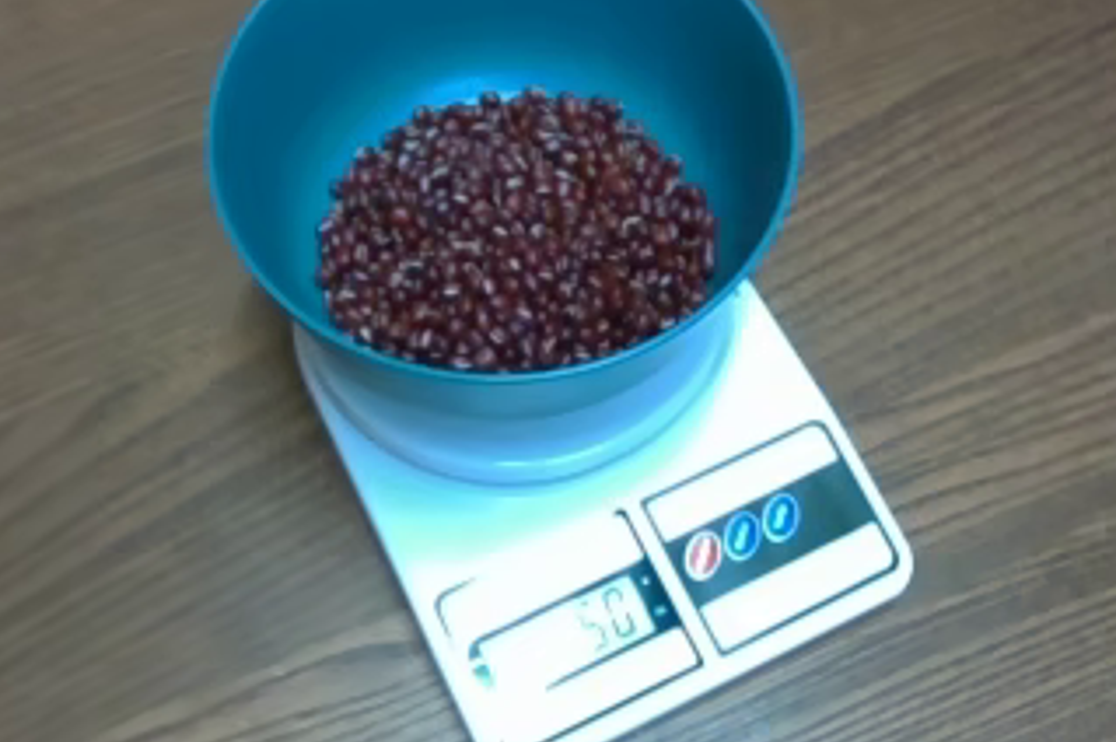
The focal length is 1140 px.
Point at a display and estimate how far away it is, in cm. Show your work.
Position in the image: (596, 621)
Opposite edges: (490, 675), (645, 601)
Size in the image = √((645 - 490)² + (675 - 601)²) = 172 px
True size ≈ 5.3 cm
Depth = focal length × true size / size in the image = 1140 × 5.3 / 172 = 35.1 cm
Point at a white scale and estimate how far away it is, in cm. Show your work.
Position in the image: (641, 540)
Opposite edges: (394, 564), (806, 372)
Size in the image = √((806 - 394)² + (564 - 372)²) = 455 px
True size ≈ 15.1 cm
Depth = focal length × true size / size in the image = 1140 × 15.1 / 455 = 37.8 cm
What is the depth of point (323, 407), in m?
0.38
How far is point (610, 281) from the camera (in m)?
0.36
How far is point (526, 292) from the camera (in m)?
0.36
